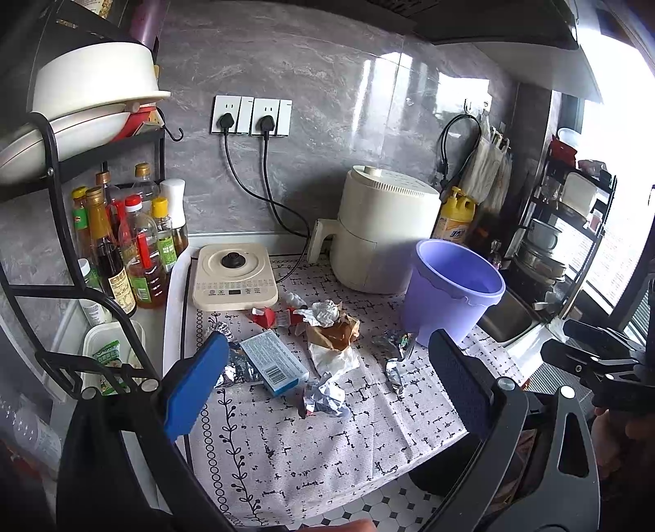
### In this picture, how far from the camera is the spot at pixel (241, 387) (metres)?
Around 0.329 metres.

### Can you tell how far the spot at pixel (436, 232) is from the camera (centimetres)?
Roughly 80.9 centimetres.

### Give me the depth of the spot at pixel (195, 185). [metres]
It's roughly 0.515 metres from the lens.

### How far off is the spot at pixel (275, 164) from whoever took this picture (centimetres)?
Depth: 55.9 centimetres.

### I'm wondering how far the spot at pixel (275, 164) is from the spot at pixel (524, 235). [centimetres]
approx 91.5 centimetres

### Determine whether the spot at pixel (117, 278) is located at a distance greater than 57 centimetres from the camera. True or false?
false

